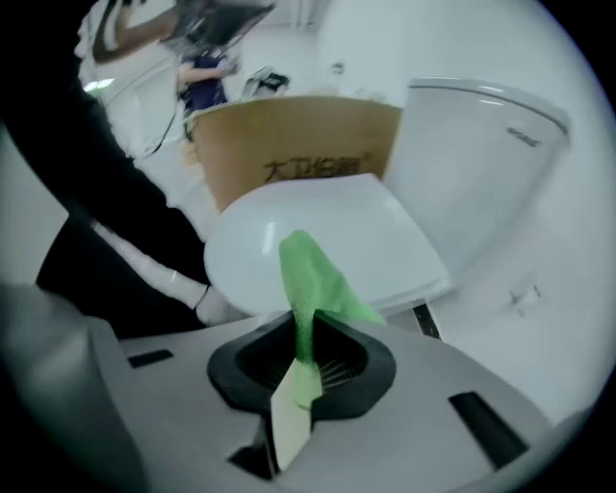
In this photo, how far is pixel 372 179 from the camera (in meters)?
0.385

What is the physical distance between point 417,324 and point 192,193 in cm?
208.2

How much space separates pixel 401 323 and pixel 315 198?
2.134ft

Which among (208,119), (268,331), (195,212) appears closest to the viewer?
(268,331)

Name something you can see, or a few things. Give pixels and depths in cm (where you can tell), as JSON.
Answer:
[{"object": "cistern", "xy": [471, 163]}, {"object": "lid", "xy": [327, 237]}, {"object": "green cloth", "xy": [313, 280], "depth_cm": 10.4}]

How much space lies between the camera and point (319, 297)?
0.103 m

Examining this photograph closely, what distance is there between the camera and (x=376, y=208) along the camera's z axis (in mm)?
318

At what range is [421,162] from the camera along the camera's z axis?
0.255m

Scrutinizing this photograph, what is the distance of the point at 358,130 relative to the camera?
388mm

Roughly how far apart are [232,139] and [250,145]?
0.064 metres

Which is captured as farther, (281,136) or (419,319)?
(419,319)

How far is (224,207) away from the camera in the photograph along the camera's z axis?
0.551 metres

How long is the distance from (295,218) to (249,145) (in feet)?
0.991

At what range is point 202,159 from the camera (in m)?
0.404

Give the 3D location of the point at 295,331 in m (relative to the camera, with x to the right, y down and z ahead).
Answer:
(-0.008, 0.066, 0.094)

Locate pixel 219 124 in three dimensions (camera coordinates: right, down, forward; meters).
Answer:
(-0.266, -0.358, 0.334)

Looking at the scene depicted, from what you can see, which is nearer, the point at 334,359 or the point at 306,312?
the point at 334,359

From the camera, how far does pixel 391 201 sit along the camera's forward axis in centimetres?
31.9
